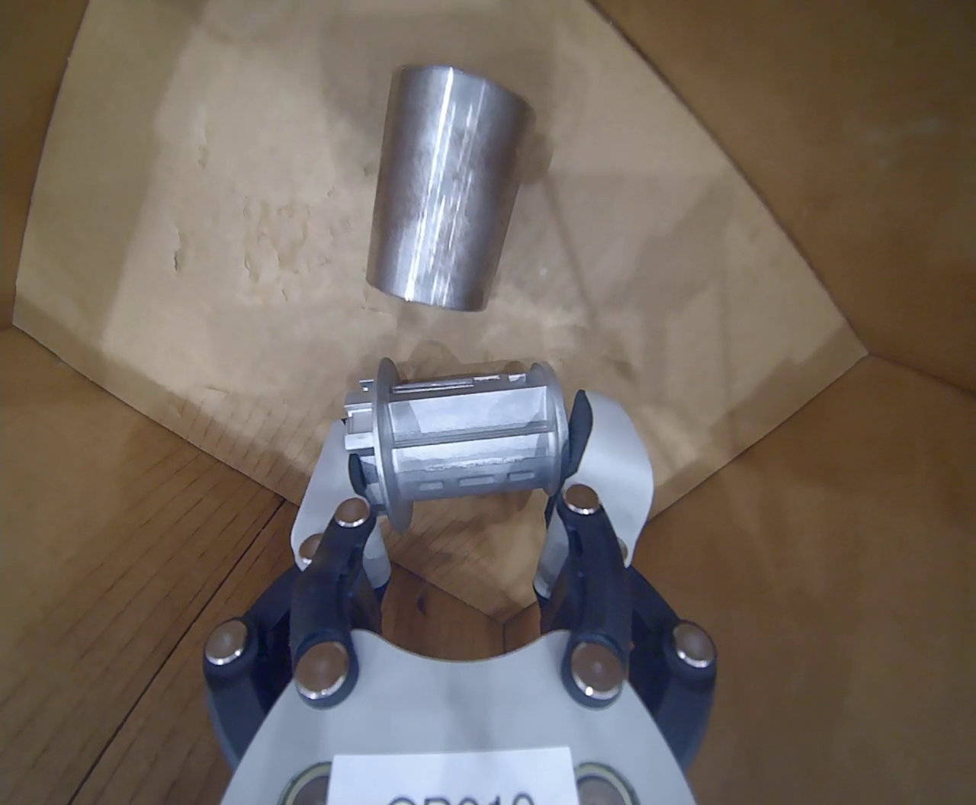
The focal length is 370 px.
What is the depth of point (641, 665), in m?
0.074
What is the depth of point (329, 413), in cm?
15.8
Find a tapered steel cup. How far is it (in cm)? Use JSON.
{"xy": [445, 191], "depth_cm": 9.1}
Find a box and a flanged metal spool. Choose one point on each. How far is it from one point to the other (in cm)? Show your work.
Box: pixel (762, 152), depth: about 9.3 cm
Flanged metal spool: pixel (457, 426), depth: about 10.5 cm
Gap across the image: about 11.4 cm
Depth gap = 10.5 - 9.3 = 1.2 cm
Total distance = sqrt(gap across the image^2 + depth gap^2) = sqrt(11.4^2 + 1.2^2) = 11.5 cm
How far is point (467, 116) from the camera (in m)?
0.081
